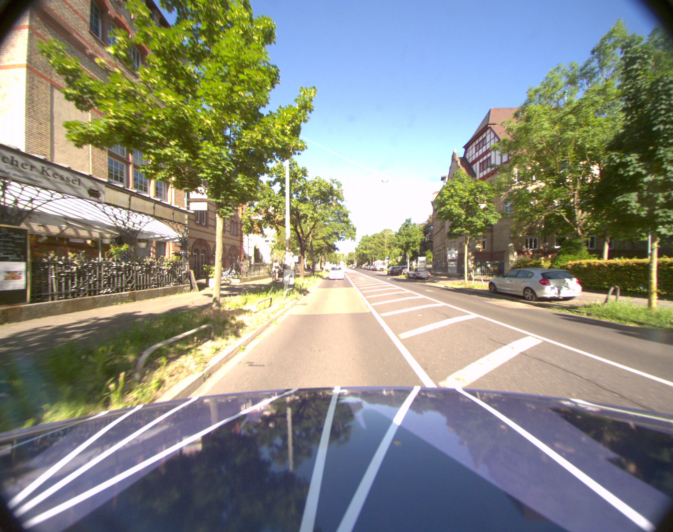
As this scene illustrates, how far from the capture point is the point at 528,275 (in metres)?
10.9

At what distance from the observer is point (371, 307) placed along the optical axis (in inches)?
355

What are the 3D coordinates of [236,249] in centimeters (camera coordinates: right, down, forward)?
(-1269, -238, 2957)

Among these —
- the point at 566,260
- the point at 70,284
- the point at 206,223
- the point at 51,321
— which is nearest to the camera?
the point at 51,321

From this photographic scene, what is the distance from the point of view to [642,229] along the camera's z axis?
685cm

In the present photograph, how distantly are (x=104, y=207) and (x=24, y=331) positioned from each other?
3.75 metres

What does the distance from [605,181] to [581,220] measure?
11823mm

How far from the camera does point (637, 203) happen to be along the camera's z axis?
24.7ft

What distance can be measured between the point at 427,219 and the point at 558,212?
59.6 m

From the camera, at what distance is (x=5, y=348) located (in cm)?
395

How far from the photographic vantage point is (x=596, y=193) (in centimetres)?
764

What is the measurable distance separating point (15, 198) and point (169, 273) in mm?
4404

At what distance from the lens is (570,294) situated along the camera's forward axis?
370 inches

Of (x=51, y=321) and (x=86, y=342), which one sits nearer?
(x=86, y=342)

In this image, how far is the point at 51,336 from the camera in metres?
4.69

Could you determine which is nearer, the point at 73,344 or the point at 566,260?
the point at 73,344

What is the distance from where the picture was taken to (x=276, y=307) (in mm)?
8515

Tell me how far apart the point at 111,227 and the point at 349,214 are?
119 ft

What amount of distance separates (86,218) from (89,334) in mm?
4643

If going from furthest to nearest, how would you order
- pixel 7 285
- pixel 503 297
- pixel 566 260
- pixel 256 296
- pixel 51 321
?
pixel 566 260 → pixel 503 297 → pixel 256 296 → pixel 51 321 → pixel 7 285

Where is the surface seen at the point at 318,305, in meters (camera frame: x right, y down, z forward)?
(-0.82, 1.59, 10.25)

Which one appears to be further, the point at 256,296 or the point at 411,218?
the point at 411,218

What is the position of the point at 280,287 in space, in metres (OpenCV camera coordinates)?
(-2.83, 0.92, 11.63)
